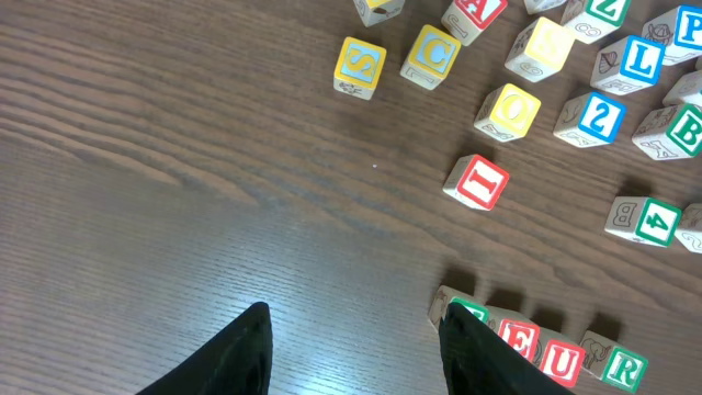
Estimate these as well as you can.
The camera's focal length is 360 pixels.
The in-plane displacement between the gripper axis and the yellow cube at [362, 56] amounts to 1 centimetre right and 5 centimetres up.
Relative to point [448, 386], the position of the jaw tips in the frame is higher.
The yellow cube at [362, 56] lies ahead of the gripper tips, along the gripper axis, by 19 centimetres.
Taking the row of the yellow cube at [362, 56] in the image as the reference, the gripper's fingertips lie below it.
